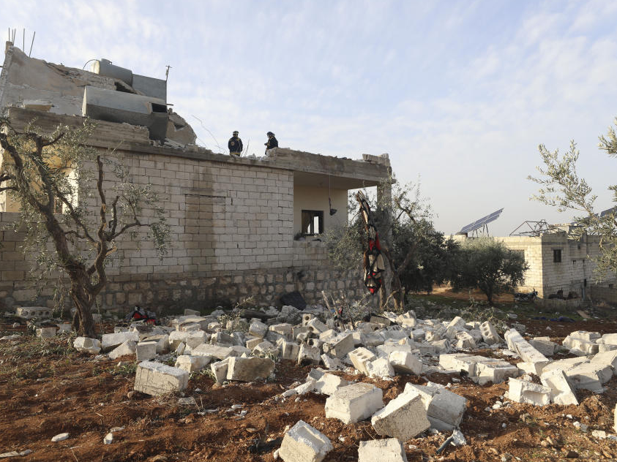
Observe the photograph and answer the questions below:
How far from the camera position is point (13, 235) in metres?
8.63

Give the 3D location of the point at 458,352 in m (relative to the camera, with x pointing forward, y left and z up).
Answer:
(6.49, -2.47, -2.01)

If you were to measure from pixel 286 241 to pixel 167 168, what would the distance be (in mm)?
4257

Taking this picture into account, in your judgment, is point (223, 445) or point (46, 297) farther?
point (46, 297)

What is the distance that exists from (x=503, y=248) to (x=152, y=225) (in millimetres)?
18040

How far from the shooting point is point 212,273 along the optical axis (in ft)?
36.5

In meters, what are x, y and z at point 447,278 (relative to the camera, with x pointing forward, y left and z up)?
(18.70, -6.60, -2.28)

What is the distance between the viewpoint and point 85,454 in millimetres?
2862

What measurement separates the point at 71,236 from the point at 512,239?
75.9 ft

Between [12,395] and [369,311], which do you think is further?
[369,311]

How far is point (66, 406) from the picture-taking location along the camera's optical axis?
396cm

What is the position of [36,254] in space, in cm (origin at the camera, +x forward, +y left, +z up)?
(878, 610, -54)

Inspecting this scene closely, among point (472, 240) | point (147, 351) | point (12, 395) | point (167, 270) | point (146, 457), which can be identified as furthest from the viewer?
point (472, 240)

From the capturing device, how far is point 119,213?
31.9 feet

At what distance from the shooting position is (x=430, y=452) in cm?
307

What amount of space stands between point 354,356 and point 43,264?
7.28m

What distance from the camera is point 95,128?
30.9 feet

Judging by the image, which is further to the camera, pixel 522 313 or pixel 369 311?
pixel 522 313

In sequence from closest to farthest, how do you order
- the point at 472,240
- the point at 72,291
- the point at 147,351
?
the point at 147,351, the point at 72,291, the point at 472,240

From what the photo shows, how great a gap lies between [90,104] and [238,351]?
26.6ft

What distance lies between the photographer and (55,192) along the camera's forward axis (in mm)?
6693

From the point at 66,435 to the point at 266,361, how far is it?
219 centimetres

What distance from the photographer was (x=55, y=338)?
21.3ft
